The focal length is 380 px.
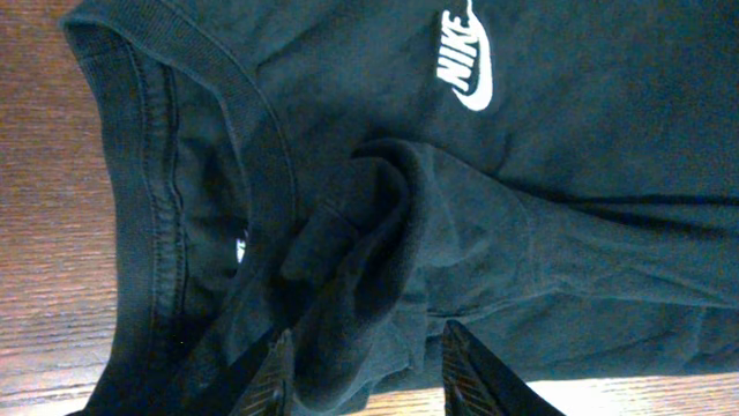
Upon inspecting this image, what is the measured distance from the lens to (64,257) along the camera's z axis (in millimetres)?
138

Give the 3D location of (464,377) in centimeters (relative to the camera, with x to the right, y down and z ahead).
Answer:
(1.8, 3.3, 7.4)

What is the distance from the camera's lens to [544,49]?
0.156 m

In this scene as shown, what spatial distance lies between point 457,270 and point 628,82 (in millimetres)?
113

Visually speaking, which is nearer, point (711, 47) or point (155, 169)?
point (155, 169)

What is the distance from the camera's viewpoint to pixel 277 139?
5.58 inches

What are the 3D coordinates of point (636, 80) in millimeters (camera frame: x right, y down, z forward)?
(118, -57, 164)

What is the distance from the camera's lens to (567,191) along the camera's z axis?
0.162 m

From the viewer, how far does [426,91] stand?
0.149 m

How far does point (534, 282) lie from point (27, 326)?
200 millimetres

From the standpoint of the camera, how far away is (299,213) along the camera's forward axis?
145mm

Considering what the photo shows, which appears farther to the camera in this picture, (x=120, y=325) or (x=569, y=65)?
(x=569, y=65)

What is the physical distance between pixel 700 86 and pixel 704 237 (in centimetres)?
6.9

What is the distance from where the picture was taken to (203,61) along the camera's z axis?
0.434 feet

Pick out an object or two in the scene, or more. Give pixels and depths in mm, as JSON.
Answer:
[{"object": "logo", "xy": [468, 74], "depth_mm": 149}]

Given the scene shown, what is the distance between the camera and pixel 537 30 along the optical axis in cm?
15.4

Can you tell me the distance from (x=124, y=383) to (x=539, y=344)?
168 millimetres
